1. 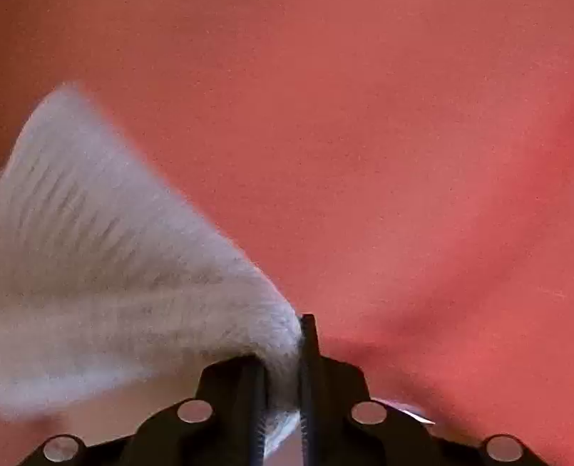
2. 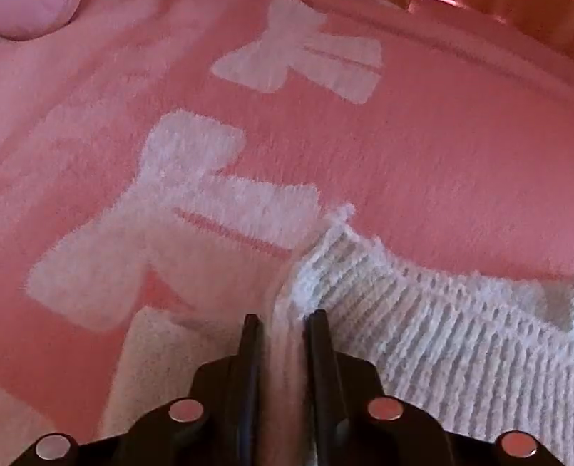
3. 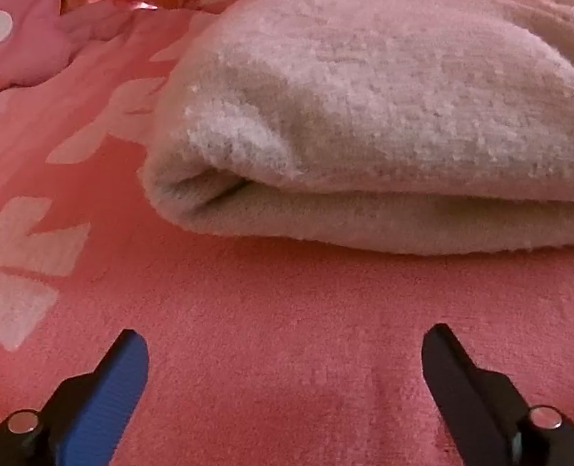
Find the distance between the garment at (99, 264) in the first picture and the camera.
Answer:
Approximately 0.107 m.
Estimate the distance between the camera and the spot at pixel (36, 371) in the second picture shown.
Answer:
0.125 m, roughly.
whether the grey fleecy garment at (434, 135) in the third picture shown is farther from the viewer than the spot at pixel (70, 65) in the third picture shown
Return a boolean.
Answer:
False
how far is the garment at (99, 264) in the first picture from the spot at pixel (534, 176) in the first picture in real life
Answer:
Best guess: 0.287 m.
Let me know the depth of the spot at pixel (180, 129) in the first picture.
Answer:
The spot at pixel (180, 129) in the first picture sits about 0.270 m away.
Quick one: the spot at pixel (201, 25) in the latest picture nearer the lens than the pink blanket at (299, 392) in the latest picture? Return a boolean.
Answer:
False
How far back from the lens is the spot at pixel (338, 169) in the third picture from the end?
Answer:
Depth: 0.283 m.
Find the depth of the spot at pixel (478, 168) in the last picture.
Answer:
I'd say 0.116 m.
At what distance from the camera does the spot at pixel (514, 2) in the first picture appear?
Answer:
About 0.223 m from the camera.
